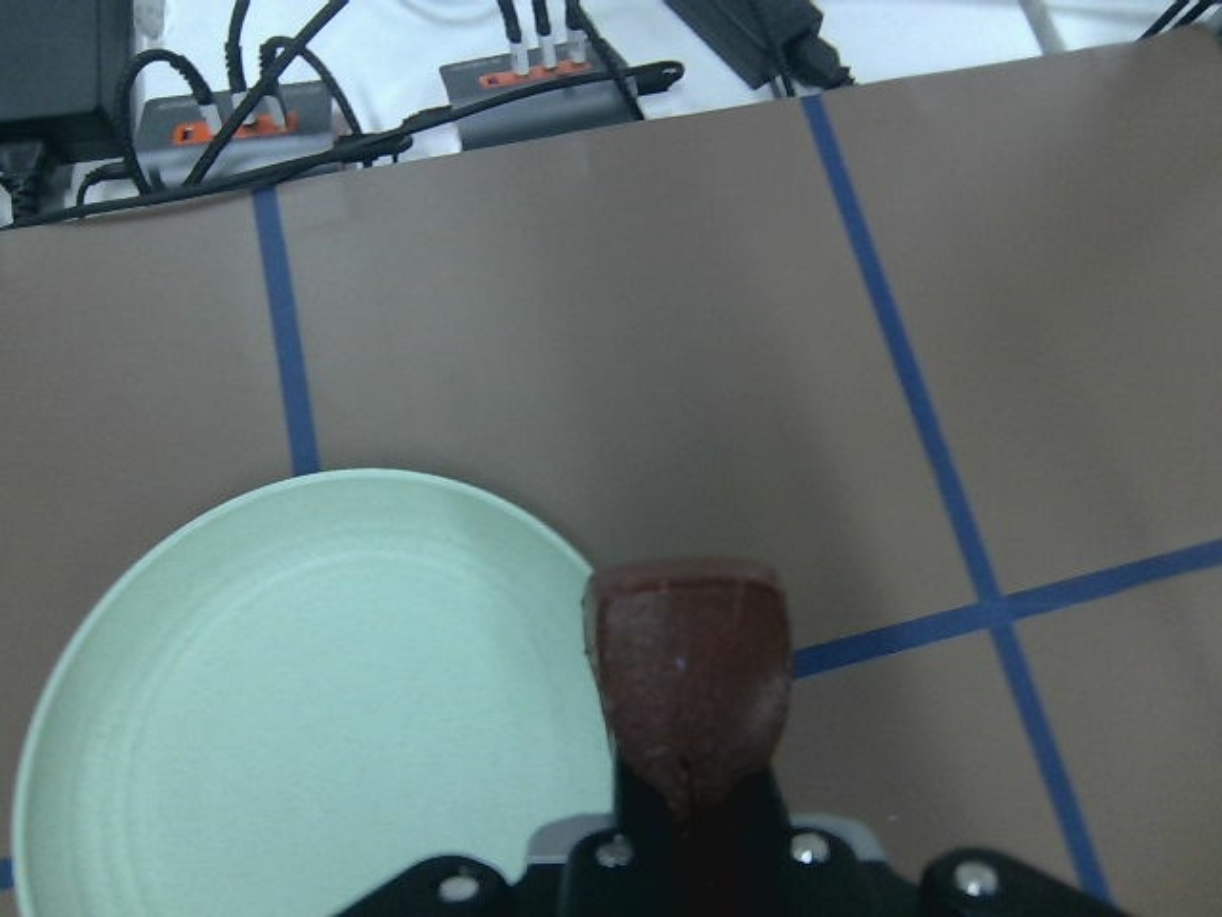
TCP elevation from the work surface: 0.155 m
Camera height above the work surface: 0.324 m
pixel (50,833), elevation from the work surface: 0.021 m
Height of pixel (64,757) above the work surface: 0.019 m
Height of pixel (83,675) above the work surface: 0.022 m
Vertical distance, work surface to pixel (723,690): 0.179 m
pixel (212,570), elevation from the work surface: 0.015 m
